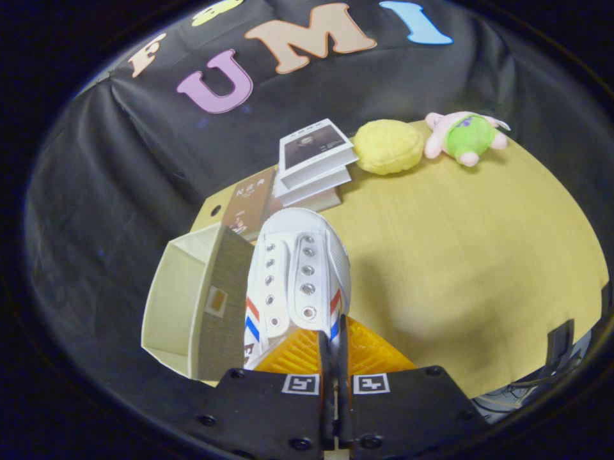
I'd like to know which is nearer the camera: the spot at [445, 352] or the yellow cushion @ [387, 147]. the spot at [445, 352]
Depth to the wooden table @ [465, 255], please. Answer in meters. 0.255 m
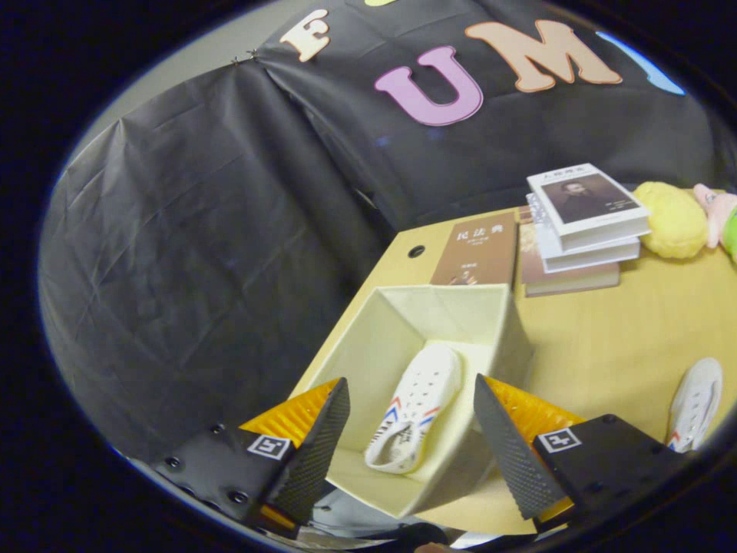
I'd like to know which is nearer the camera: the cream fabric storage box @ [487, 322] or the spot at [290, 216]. the cream fabric storage box @ [487, 322]
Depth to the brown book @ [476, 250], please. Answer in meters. 0.493 m
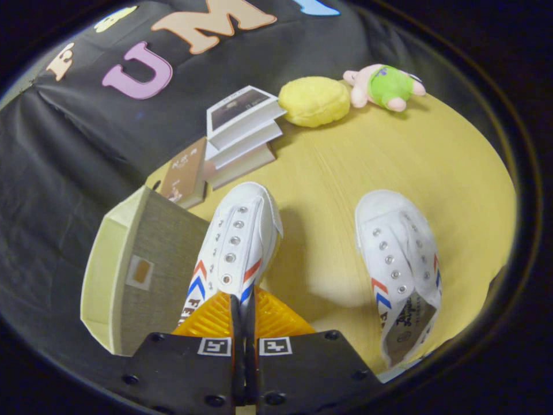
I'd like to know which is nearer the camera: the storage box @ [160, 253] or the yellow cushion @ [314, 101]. the storage box
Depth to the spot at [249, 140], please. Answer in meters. 0.356 m
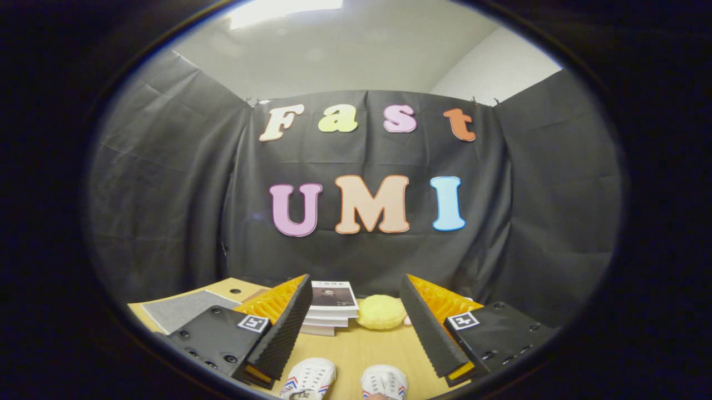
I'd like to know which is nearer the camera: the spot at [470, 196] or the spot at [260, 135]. the spot at [470, 196]
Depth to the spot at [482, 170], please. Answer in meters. 0.837 m
